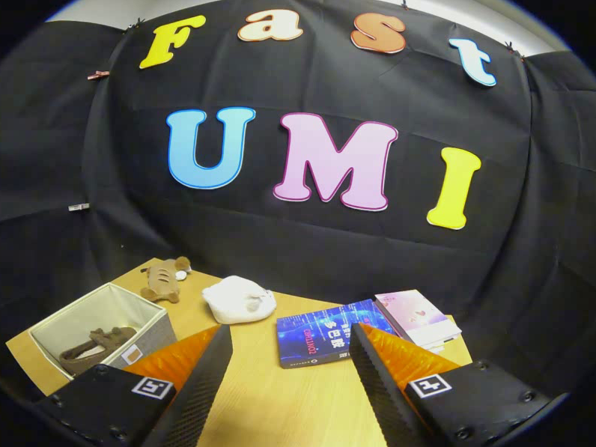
Operator: Could you check which is nearer to the camera, the grey fabric storage box at x=149, y=333 or the pink book at x=415, y=317? Use a full sentence.
Robot: Of the two, the grey fabric storage box at x=149, y=333 and the pink book at x=415, y=317, the one nearest the camera is the grey fabric storage box.
Operator: Compute the depth of the blue book at x=323, y=336 in camera coordinates. Use a full sentence.
Robot: The camera is separated from the blue book at x=323, y=336 by 50.7cm.
Operator: Which lies at a shorter distance from the camera: the spot at pixel x=392, y=302 or the spot at pixel x=148, y=338? Use a full sentence.
Robot: Depth-wise, of the spot at pixel x=392, y=302 and the spot at pixel x=148, y=338, the nearer is the spot at pixel x=148, y=338.
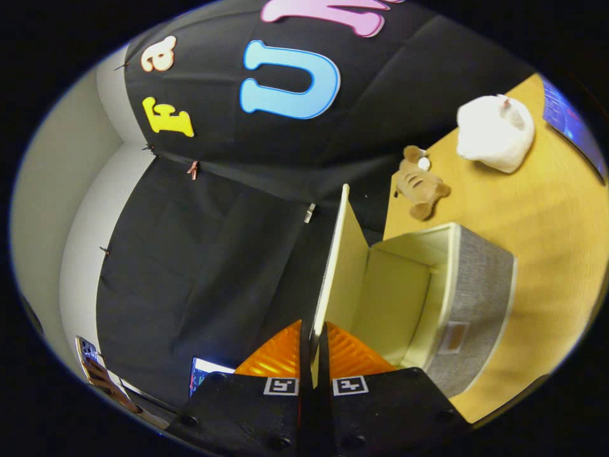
Operator: Could you check which is nearer to the camera, the storage box at x=462, y=298 or the plush toy at x=422, y=184? Use a full sentence.
Robot: Of the two, the storage box at x=462, y=298 and the plush toy at x=422, y=184, the one nearest the camera is the storage box.
Operator: Compute the depth of the spot at pixel x=223, y=193 in camera coordinates. Use a full sentence.
Robot: The camera is separated from the spot at pixel x=223, y=193 by 113.1cm.
Operator: Which lies at a shorter distance from the camera: the spot at pixel x=464, y=195 or the spot at pixel x=247, y=238? Use a full sentence.
Robot: Depth-wise, of the spot at pixel x=464, y=195 and the spot at pixel x=247, y=238, the nearer is the spot at pixel x=464, y=195.
